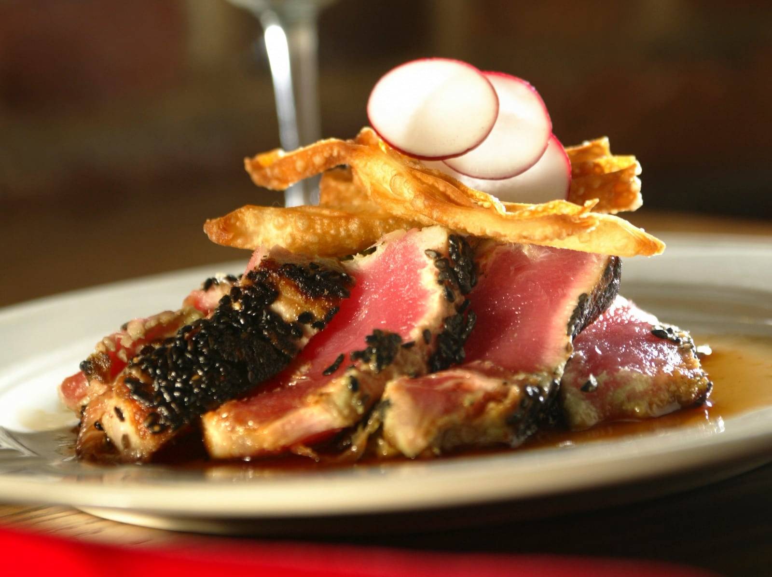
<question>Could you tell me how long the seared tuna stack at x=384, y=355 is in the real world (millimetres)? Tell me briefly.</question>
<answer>Estimated 129 millimeters.</answer>
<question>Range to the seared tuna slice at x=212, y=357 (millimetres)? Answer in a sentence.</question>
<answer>I'd estimate 268 millimeters.</answer>
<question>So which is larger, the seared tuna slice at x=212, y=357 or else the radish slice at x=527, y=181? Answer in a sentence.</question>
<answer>The seared tuna slice comes out bigger.</answer>
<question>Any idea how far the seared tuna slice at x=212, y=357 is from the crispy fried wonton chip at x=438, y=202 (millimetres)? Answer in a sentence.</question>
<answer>My estimate is 59 millimeters.</answer>
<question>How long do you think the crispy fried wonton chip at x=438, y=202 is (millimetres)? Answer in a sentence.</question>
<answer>It measures roughly 90 millimeters.</answer>
